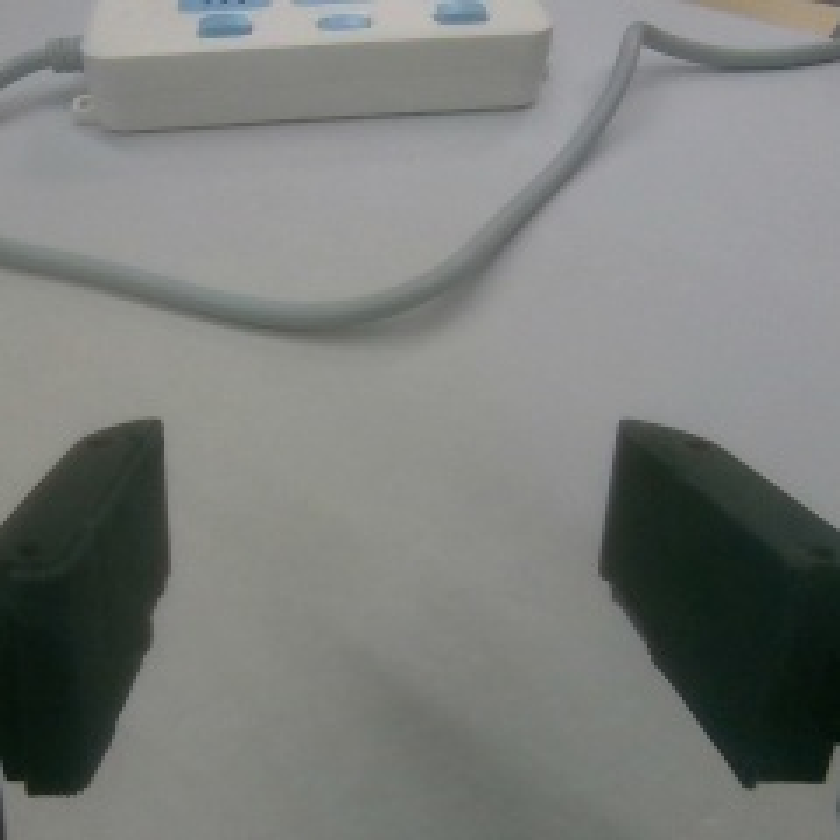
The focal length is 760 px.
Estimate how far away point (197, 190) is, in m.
0.256
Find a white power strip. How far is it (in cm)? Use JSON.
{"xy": [194, 61], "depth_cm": 25.9}
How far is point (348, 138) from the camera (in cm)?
27.4
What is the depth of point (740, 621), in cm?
7.4
